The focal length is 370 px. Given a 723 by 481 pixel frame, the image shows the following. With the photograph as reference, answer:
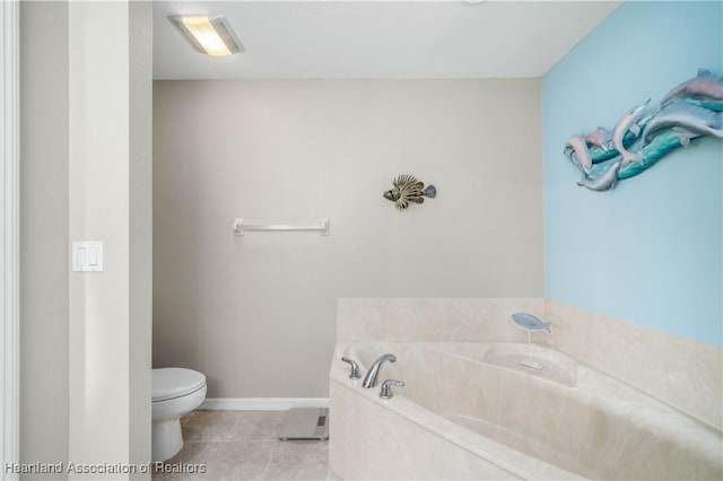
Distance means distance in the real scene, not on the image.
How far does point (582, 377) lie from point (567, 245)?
794mm

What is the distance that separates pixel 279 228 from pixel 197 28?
1.24 metres

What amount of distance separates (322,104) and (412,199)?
939 millimetres

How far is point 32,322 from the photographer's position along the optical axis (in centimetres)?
136

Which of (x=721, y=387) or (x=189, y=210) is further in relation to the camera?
(x=189, y=210)

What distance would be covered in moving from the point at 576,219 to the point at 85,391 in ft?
8.41

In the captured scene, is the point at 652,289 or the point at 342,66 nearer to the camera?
the point at 652,289

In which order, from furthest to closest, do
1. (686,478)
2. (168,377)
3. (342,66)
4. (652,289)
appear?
(342,66) > (168,377) > (652,289) > (686,478)

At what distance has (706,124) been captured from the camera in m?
1.30

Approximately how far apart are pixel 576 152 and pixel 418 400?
1.71m

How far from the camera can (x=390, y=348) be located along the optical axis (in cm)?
235

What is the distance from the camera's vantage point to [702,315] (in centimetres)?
140

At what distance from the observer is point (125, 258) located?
1.40 metres

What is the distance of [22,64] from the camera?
4.46ft

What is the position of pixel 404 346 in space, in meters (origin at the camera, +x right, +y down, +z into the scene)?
(0.28, 0.68, 2.34)

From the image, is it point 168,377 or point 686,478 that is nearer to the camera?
point 686,478

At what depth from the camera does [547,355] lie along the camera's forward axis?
87.6 inches

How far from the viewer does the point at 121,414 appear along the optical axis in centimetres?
138

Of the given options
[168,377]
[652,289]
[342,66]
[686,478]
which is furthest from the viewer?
[342,66]

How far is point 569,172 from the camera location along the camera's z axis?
7.43ft

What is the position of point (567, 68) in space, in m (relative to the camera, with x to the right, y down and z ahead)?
(1.27, -1.06, 2.26)

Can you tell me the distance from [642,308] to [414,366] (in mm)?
1230

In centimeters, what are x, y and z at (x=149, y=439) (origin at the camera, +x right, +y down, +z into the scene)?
(-88, 83, 151)
